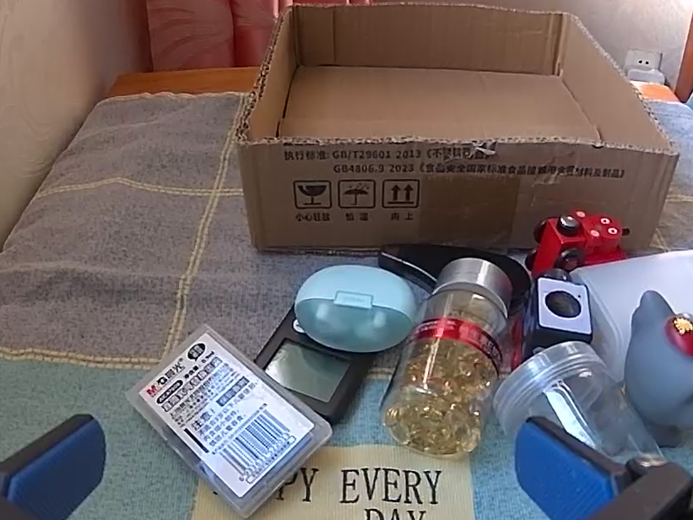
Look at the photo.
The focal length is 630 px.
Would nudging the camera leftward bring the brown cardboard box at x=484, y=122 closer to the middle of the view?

no

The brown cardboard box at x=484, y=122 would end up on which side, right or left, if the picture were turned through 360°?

right

